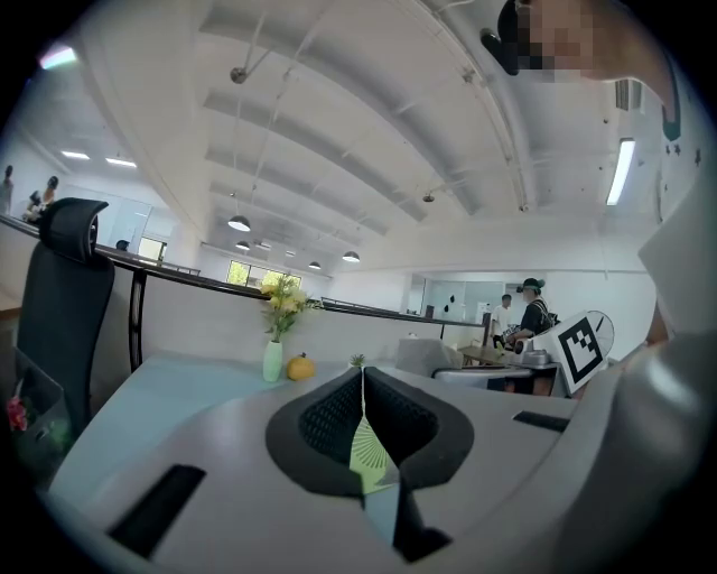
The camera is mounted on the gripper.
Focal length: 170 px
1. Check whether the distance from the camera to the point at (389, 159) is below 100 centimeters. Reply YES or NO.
NO.
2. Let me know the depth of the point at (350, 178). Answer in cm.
It's 336.6 centimeters away.
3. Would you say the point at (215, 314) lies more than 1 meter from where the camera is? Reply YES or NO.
NO.
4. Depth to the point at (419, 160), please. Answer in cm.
The camera is 240.2 centimeters from the point at (419, 160).
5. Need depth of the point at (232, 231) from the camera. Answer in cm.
It's roughly 456.9 centimeters from the lens.
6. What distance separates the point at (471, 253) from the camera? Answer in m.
It's 3.531 meters away.
